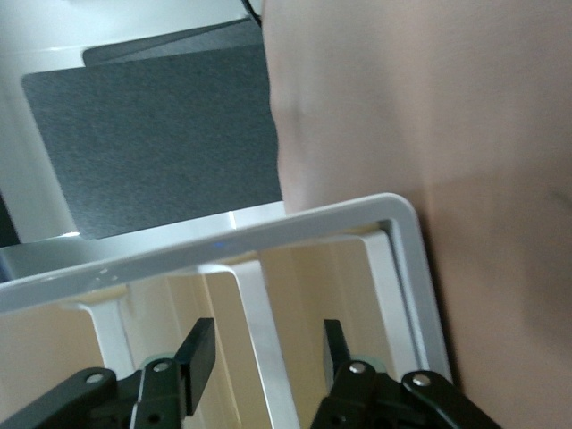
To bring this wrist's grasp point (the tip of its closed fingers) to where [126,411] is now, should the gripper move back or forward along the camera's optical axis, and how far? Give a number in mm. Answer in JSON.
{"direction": "back", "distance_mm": 60}

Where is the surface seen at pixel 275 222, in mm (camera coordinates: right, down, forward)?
(-6, 2, 159)

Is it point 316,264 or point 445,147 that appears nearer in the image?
point 445,147

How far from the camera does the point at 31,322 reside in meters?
0.176

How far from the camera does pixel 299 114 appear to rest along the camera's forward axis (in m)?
0.381

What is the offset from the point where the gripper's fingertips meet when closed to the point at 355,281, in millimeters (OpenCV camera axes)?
(46, -28, 22)

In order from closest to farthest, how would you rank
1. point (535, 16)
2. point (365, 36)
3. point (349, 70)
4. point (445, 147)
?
point (535, 16)
point (445, 147)
point (365, 36)
point (349, 70)

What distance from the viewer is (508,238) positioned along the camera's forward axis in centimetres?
12.4

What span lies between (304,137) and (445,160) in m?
0.246

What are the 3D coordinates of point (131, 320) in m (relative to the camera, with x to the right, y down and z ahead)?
(-0.072, 0.047, 0.158)

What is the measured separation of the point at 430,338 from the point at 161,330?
134 mm

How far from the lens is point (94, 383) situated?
0.341 ft

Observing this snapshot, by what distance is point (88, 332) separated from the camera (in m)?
0.210

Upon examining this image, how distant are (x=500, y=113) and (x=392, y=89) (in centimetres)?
7.4

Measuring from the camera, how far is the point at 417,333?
0.176 metres

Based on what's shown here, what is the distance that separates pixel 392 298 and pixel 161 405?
0.125 meters

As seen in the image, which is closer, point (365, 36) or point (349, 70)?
point (365, 36)

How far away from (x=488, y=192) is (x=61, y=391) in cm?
15.7

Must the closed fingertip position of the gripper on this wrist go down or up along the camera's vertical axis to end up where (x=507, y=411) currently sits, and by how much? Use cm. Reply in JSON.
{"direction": "down", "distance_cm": 1.9}

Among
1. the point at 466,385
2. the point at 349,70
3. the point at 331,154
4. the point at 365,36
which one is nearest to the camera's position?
the point at 466,385

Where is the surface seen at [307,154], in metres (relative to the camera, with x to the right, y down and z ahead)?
(0.020, -0.071, 0.384)

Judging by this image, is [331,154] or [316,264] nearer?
[316,264]

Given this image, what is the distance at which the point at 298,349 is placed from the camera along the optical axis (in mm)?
176

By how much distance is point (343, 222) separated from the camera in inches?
6.54

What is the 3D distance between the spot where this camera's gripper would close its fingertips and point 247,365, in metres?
0.054

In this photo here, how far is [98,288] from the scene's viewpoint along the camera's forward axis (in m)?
0.144

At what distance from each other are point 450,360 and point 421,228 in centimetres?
7.2
